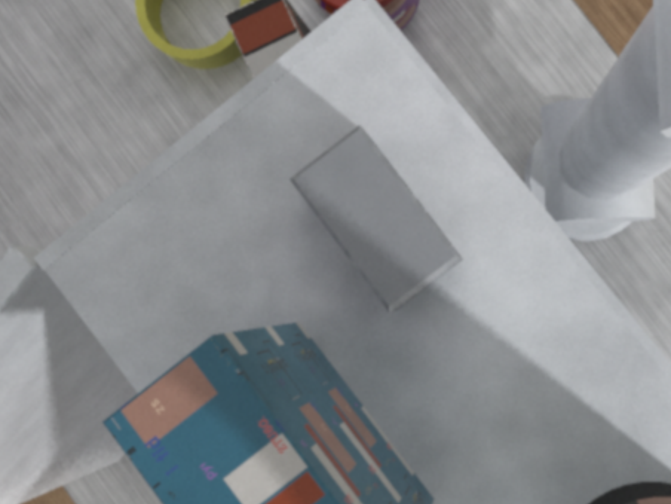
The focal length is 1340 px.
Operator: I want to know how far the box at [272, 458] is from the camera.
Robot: 37.3 cm.
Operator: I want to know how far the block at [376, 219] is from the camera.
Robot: 49.2 cm.
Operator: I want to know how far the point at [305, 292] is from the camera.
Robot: 53.2 cm.
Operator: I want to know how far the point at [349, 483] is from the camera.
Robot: 40.1 cm.
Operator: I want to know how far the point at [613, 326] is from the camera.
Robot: 51.7 cm.
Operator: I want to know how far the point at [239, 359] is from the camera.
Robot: 38.6 cm.
